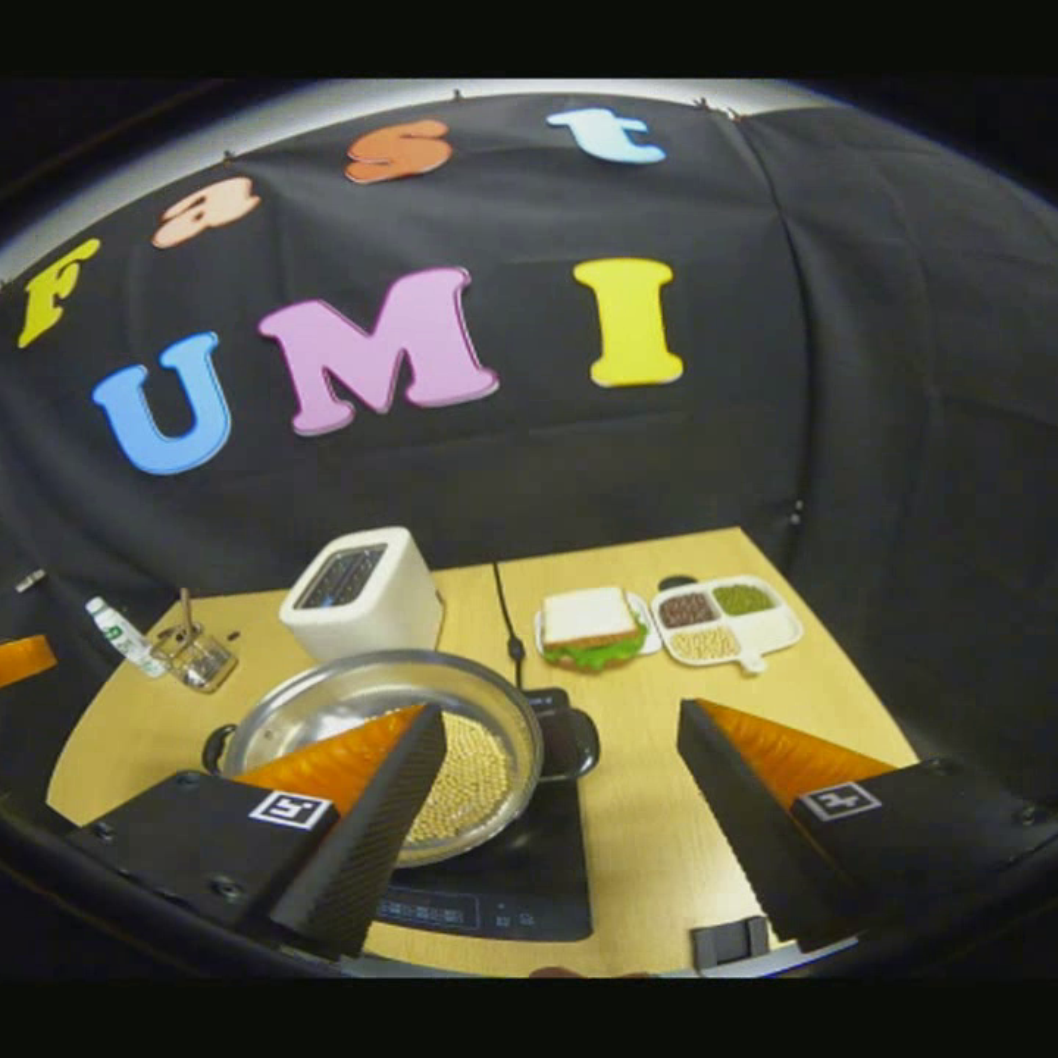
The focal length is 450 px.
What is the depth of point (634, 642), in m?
0.431
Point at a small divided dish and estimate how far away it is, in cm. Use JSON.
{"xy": [725, 619], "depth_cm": 45.0}
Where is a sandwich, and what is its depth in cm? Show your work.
Position in the image: (594, 634)
Endpoints: (540, 637), (642, 623)
Size in pixels = √((642 - 540)² + (637 - 623)²) = 103 px
True size ≈ 10.3 cm
Depth = focal length · true size / size in pixels = 450 · 10.3 / 103 = 45.0 cm
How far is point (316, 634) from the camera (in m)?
0.383
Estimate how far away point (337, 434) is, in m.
0.588
